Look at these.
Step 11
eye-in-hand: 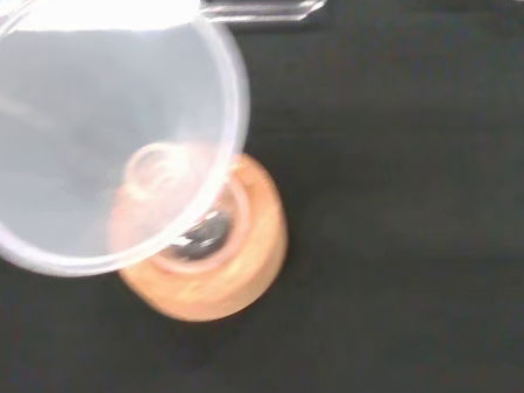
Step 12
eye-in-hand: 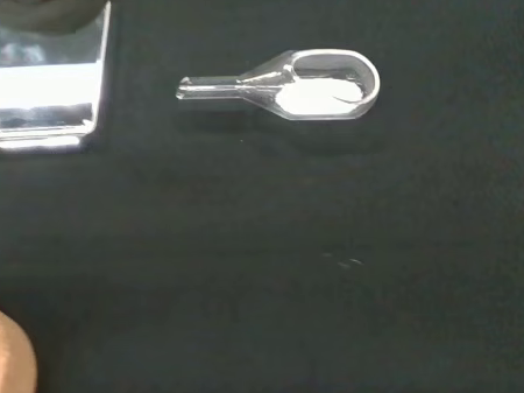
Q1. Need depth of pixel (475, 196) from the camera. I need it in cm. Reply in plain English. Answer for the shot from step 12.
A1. The camera sees pixel (475, 196) at a depth of 34.4 centimetres.

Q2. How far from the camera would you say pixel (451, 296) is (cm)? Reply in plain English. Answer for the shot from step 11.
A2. Seen from the camera, pixel (451, 296) lies at a depth of 32.8 centimetres.

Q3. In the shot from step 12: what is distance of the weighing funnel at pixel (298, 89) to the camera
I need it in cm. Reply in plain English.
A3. Measured from the camera, the weighing funnel at pixel (298, 89) is 36.4 centimetres away.

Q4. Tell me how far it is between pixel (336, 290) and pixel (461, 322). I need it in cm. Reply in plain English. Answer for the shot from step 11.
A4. The distance of pixel (336, 290) from pixel (461, 322) is about 5.8 centimetres.

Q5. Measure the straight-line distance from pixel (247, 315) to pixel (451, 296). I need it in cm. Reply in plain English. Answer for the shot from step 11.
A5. The vector from pixel (247, 315) to pixel (451, 296) has a length of 9.5 centimetres.

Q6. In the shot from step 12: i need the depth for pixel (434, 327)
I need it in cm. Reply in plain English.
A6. The distance from the camera to pixel (434, 327) is 31.8 centimetres.

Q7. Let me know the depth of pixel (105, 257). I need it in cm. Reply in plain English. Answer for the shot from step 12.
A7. The camera sees pixel (105, 257) at a depth of 35.2 centimetres.

